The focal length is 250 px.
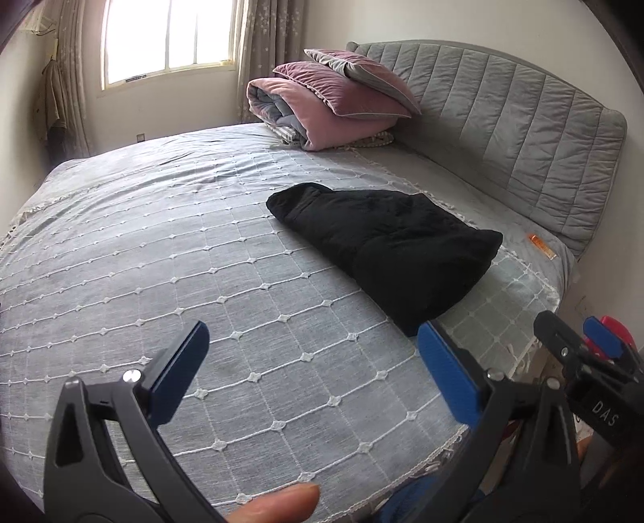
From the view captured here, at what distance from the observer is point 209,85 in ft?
5.679

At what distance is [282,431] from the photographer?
20.7 centimetres

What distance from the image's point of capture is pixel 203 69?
63.60 inches

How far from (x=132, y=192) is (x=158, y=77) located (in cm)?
180.6

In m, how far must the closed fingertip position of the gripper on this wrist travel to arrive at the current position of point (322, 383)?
0.169

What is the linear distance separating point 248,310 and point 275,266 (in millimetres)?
96

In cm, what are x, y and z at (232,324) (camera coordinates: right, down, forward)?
(-10.5, 9.1, 30.6)

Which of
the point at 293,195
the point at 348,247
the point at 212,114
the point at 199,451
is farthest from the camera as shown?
the point at 212,114

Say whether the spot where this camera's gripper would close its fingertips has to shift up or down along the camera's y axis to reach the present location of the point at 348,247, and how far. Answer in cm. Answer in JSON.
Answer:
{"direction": "up", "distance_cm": 4.6}

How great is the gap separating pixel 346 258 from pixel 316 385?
0.198 m

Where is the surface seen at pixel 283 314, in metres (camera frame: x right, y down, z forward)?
(-0.040, 0.081, 0.329)

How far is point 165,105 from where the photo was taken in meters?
1.619

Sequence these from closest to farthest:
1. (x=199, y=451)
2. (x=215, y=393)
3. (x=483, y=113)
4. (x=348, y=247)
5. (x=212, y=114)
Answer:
1. (x=199, y=451)
2. (x=215, y=393)
3. (x=348, y=247)
4. (x=483, y=113)
5. (x=212, y=114)

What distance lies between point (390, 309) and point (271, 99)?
1.169 meters

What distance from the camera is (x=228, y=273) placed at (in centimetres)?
37.8

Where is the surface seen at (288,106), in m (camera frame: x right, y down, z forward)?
(-0.109, -0.668, 0.984)

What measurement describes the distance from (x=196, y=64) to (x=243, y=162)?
1.861 metres

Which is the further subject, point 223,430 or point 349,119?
point 349,119

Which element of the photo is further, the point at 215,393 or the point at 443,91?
the point at 443,91

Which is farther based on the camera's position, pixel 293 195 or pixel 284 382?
pixel 293 195

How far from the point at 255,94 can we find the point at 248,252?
1087mm

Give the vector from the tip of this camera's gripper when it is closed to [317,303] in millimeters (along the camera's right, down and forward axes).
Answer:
(8, 34, 221)

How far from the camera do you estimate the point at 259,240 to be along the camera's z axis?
45.2 centimetres

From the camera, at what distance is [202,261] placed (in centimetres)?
39.0

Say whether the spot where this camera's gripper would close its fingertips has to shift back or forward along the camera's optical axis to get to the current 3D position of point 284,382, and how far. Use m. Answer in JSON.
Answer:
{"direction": "forward", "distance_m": 0.123}

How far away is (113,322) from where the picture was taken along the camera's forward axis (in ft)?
0.877

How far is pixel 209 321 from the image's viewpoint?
0.304 metres
